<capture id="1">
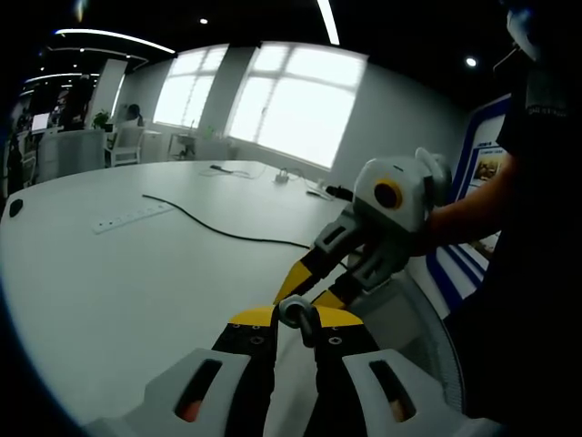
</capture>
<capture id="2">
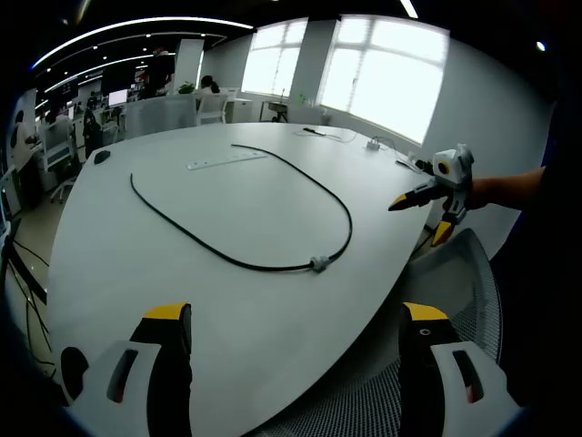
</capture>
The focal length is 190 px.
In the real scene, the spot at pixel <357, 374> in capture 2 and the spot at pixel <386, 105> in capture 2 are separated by 2910 mm, point to point.
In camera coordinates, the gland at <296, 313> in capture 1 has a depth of 117 mm.
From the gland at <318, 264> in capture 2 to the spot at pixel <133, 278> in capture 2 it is 308 mm.
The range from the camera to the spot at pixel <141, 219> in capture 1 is 428 mm.
